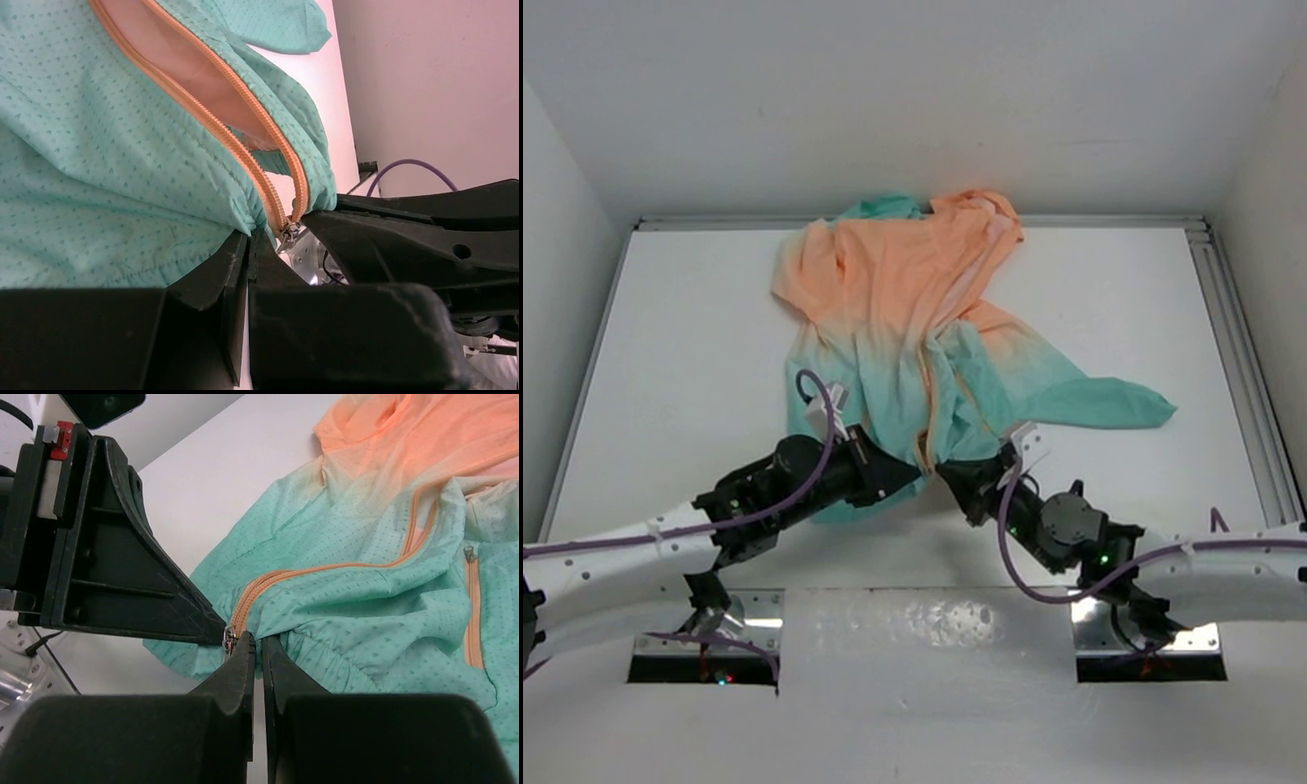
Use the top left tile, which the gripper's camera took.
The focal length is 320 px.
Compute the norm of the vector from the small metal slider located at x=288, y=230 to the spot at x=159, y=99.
3.8 in
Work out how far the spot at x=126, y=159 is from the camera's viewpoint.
6.3 in
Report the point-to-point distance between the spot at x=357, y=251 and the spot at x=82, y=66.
7.5 in
